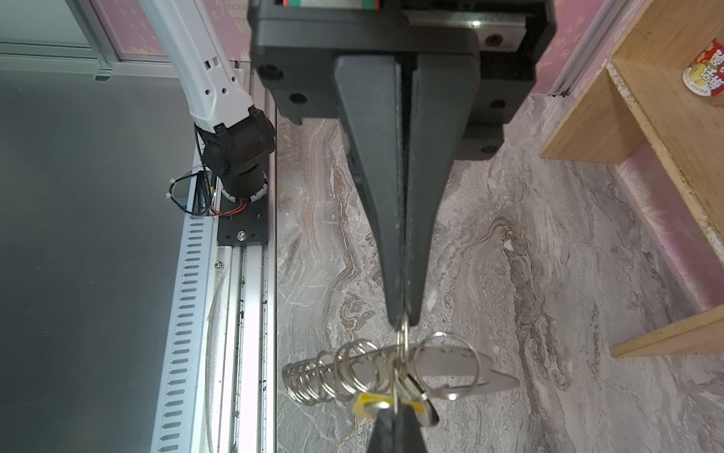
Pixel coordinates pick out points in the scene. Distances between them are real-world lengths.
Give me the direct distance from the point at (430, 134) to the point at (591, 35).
approx. 91.5 centimeters
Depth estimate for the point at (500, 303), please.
approx. 51.5 centimeters
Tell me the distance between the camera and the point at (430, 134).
approx. 10.3 centimeters
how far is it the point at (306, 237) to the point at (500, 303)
approx. 32.2 centimeters
